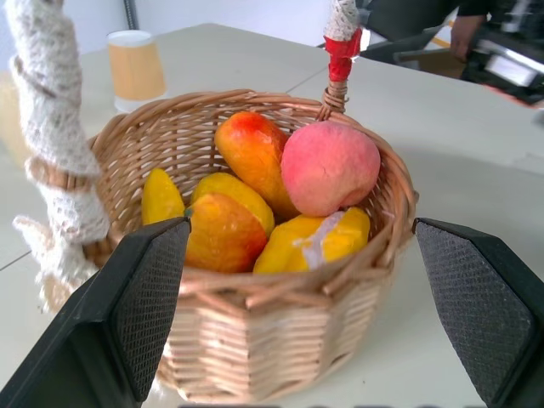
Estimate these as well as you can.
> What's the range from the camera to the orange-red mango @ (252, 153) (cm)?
24.7 cm
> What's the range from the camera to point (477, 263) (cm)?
7.3 cm
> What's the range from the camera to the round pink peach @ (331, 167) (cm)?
20.3 cm
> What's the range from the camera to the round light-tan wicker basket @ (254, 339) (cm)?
13.7 cm
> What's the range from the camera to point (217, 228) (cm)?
20.1 cm
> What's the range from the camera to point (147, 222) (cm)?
23.9 cm
